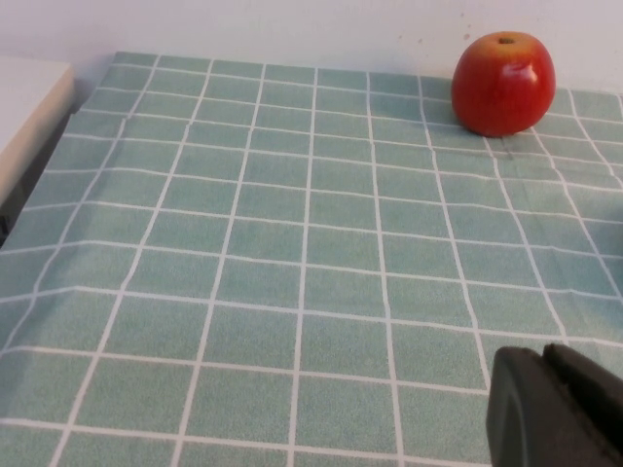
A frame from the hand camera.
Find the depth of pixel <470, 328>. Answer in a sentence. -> Pixel <470, 328> lies at roughly 12.4 inches from the camera.
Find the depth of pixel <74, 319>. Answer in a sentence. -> Pixel <74, 319> lies at roughly 11.5 inches from the camera.
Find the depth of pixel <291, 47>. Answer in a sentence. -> Pixel <291, 47> lies at roughly 21.2 inches from the camera.
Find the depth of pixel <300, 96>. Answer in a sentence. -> Pixel <300, 96> lies at roughly 19.9 inches from the camera.
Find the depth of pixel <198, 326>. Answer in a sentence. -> Pixel <198, 326> lies at roughly 11.7 inches from the camera.
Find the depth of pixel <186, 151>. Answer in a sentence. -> Pixel <186, 151> lies at roughly 16.6 inches from the camera.
